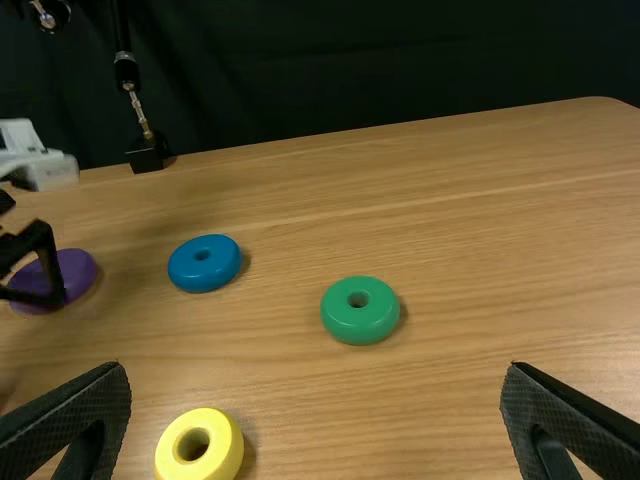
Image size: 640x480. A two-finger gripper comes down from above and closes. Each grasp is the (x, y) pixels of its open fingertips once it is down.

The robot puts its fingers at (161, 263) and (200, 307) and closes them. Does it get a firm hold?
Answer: No

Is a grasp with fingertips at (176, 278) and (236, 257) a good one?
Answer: No

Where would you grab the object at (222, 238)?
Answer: [[160, 285], [251, 251]]

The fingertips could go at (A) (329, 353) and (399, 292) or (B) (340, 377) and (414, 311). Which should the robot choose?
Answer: A

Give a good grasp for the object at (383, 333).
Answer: [[307, 320], [413, 313]]

